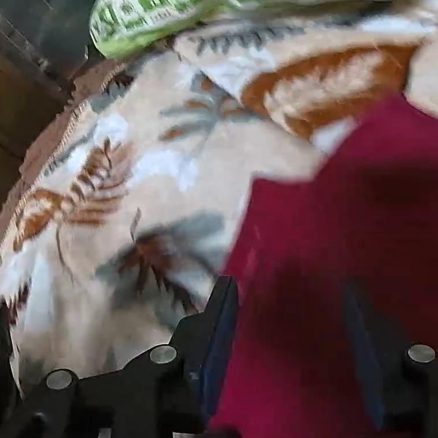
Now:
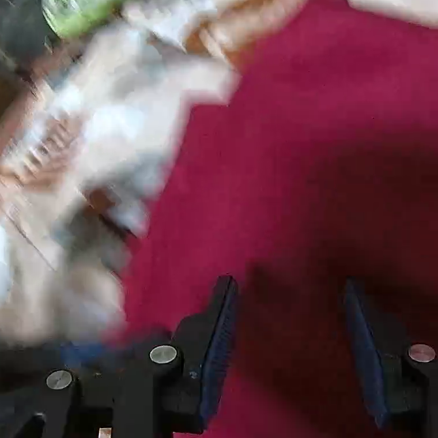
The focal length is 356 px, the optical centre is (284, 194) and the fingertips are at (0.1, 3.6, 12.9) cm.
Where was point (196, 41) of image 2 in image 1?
[256, 100]
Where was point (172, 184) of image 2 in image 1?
[237, 258]
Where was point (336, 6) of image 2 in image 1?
[406, 110]
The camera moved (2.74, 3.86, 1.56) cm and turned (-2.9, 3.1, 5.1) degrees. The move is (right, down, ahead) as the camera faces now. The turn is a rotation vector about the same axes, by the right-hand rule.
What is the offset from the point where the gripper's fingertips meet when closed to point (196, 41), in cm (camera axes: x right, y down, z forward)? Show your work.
In image 1: (256, 100)
Lens distortion: too large to triangulate
Depth ≈ 28.6 cm
Right of the camera ≈ -7.7 cm
Down from the camera ≈ -13.5 cm
Offset = (right, down, depth) − fingertips = (-7.7, -13.5, 28.6) − (0.1, 3.6, 12.9) = (-7.8, -17.1, 15.7) cm
Between the fingers? no
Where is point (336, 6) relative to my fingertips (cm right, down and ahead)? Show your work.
In image 1: (406, 110)
Lens distortion: too large to triangulate
Depth ≈ 17.3 cm
Right of the camera ≈ 2.8 cm
Down from the camera ≈ -10.3 cm
Offset = (right, down, depth) − fingertips = (2.8, -10.3, 17.3) − (0.1, 3.6, 12.9) = (2.7, -13.9, 4.4) cm
Between the fingers? no
